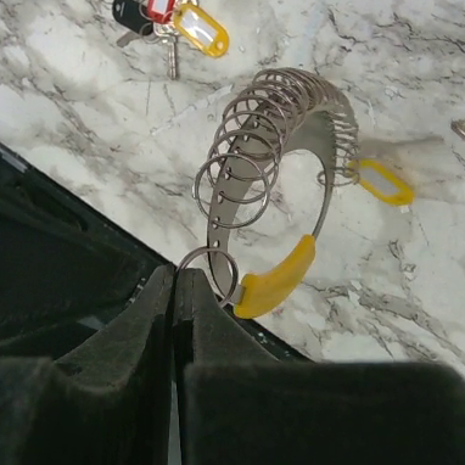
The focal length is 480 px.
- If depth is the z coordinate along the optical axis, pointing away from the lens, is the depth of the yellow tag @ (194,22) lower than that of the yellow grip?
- No.
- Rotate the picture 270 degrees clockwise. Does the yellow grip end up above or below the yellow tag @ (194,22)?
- Above.
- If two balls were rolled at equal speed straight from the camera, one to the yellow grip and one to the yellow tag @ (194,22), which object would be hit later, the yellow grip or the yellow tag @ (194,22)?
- The yellow tag.
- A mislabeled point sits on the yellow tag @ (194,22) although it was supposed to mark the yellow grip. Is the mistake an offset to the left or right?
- Left.
